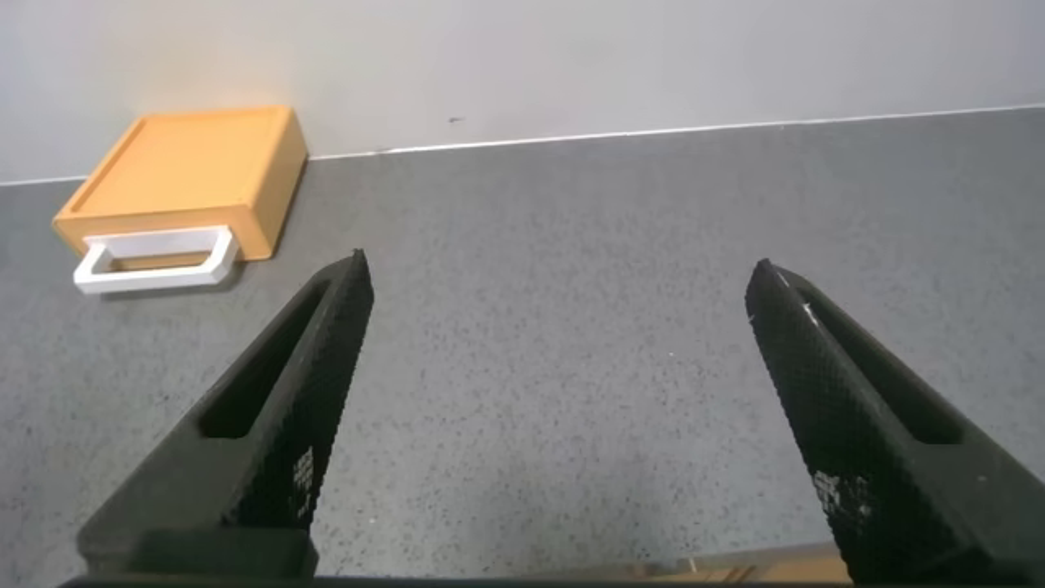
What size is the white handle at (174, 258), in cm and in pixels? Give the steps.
Real size ~ 15.6 cm
Opposite edges: (79, 266), (235, 253)
Apparent size = sqrt((235 - 79)**2 + (266 - 253)**2) = 157 px
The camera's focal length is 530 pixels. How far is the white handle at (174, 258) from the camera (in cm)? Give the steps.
Distance from the camera = focal length * real size / apparent size = 530 * 15.6 / 157 = 52.7 cm
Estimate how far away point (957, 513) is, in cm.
6.4
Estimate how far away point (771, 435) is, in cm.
41.2
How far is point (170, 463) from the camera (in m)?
0.070
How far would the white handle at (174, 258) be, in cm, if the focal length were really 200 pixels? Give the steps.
Distance from the camera = focal length * real size / apparent size = 200 * 15.6 / 157 = 19.9 cm
